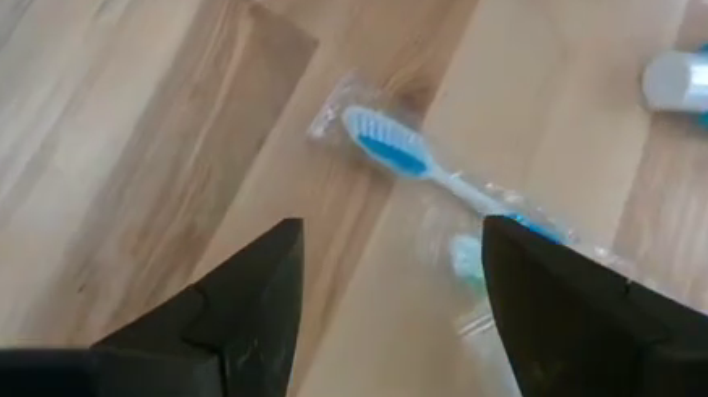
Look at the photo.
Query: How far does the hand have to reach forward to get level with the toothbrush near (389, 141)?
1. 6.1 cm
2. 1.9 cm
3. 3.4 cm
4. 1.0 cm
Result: 1
